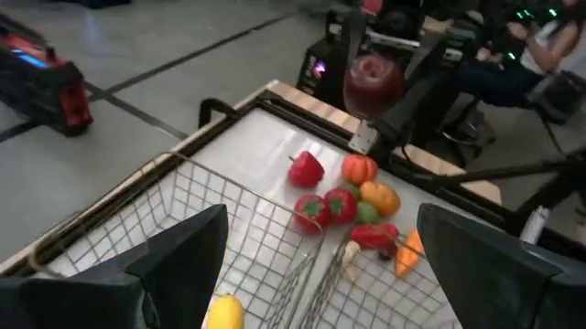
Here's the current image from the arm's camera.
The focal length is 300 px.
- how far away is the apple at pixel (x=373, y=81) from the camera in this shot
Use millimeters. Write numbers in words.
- Three hundred thirteen millimetres
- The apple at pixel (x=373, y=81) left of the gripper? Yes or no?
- No
